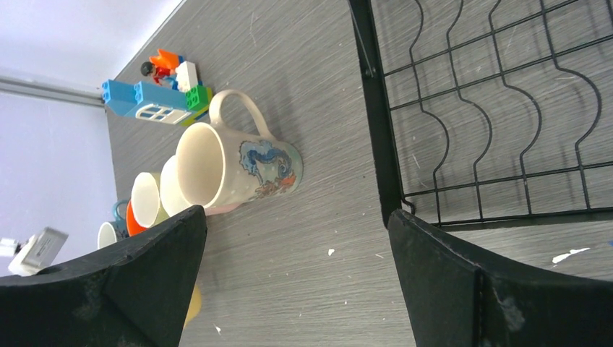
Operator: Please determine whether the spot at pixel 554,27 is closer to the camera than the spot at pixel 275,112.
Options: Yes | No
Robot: Yes
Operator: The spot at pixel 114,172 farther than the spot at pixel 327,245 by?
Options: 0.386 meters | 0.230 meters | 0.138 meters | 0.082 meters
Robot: 0.386 meters
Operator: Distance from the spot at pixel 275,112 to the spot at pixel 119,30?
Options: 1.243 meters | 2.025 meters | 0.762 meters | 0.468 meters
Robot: 0.468 meters
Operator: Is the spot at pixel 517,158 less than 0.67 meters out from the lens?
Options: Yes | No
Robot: Yes
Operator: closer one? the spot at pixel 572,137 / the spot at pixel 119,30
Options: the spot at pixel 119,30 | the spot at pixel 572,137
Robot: the spot at pixel 572,137
